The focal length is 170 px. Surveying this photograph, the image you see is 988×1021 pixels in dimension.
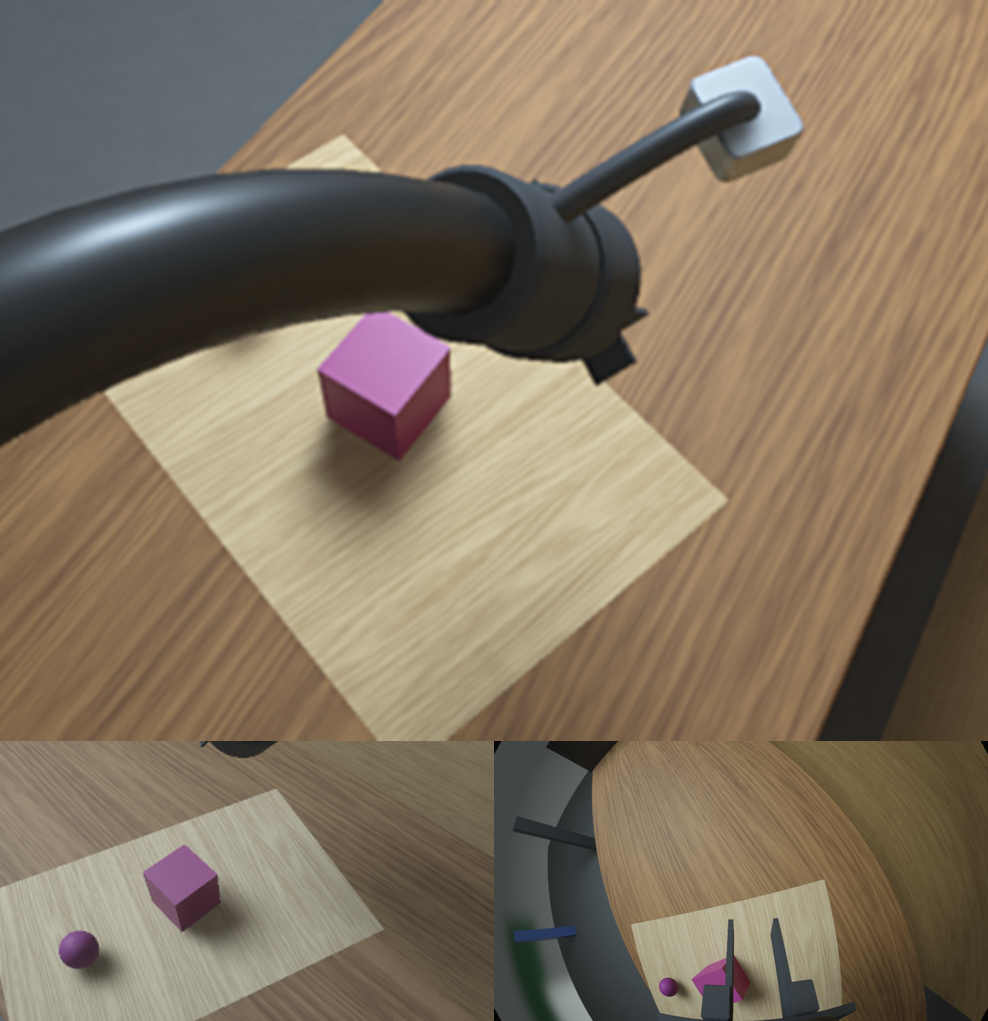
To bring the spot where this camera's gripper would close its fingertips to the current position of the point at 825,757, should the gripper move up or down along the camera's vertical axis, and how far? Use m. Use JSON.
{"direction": "up", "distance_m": 0.418}

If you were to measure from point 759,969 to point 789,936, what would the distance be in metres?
0.073

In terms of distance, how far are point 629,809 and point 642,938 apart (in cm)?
32.1

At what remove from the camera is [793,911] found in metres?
0.249

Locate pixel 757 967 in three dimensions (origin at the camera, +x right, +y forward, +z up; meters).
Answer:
(0.026, 0.256, -0.139)

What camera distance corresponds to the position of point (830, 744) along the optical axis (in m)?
0.332

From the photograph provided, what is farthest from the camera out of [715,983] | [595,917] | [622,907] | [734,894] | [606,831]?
[595,917]

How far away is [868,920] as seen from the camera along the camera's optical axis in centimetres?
21.7

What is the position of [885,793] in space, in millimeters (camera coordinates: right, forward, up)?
(353, 277, 212)

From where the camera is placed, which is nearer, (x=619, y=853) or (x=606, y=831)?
(x=619, y=853)

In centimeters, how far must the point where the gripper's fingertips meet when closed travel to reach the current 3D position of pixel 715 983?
14.3

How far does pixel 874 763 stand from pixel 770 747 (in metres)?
0.250

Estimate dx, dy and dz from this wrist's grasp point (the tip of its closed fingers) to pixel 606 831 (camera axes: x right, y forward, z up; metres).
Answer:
(-0.396, 0.248, 0.177)

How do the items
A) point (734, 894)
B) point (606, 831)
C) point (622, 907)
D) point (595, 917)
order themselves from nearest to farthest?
point (734, 894)
point (622, 907)
point (606, 831)
point (595, 917)

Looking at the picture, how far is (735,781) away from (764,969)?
0.334 m

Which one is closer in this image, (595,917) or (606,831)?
(606,831)

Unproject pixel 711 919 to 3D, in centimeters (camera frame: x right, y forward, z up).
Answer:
(-4.9, 27.9, -6.4)

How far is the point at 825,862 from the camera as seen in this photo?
0.792 ft

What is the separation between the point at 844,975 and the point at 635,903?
1.406 feet

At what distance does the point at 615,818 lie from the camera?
37.2cm

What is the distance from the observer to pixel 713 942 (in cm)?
27.6

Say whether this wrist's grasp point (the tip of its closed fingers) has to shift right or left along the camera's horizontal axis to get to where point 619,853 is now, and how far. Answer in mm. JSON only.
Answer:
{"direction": "left", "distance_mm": 311}

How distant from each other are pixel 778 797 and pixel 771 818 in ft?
0.141

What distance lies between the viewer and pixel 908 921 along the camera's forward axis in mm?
413

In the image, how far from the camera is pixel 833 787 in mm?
476

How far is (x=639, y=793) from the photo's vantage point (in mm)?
352

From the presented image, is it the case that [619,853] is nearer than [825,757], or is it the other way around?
[619,853]
